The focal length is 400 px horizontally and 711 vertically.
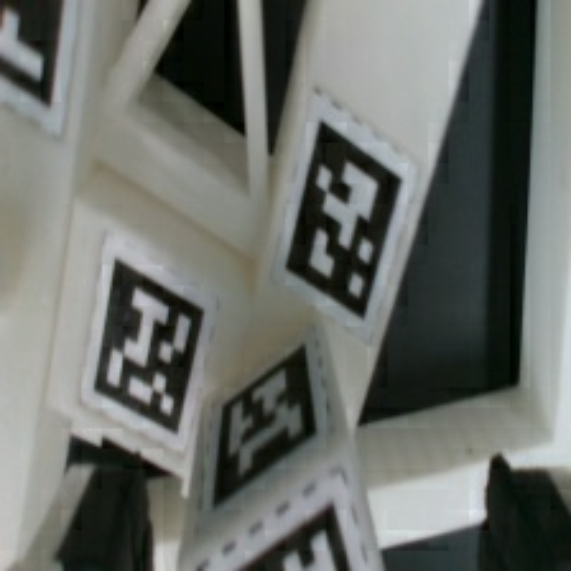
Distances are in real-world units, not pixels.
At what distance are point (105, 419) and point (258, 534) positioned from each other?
0.05m

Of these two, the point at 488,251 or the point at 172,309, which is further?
the point at 488,251

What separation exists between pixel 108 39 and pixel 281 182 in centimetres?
3.9

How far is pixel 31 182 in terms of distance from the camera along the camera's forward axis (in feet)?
0.27

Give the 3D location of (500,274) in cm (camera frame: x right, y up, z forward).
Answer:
(10.4, 0.2, 19.8)

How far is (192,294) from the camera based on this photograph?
88 mm

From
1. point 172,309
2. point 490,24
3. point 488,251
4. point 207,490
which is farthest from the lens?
point 488,251

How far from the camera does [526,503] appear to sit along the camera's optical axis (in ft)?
0.24

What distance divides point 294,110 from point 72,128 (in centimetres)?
4.4

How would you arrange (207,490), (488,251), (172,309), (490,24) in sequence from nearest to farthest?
(207,490), (172,309), (490,24), (488,251)

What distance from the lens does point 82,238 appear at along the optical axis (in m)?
0.08

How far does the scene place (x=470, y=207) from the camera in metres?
0.19

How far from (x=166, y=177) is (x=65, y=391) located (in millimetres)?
36

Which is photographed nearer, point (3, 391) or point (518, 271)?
point (3, 391)

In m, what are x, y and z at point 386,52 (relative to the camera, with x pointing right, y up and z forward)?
(0.019, 0.026, 0.080)

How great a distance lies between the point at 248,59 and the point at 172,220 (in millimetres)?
26

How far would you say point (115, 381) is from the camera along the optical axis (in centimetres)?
9.1

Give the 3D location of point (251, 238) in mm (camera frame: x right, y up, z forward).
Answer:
(-9, 6, 93)

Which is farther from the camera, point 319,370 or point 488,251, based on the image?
point 488,251

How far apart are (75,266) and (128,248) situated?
0.037 feet

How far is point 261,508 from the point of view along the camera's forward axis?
6.5cm

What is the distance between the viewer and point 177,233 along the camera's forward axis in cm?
8.9

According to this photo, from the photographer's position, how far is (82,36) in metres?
0.08
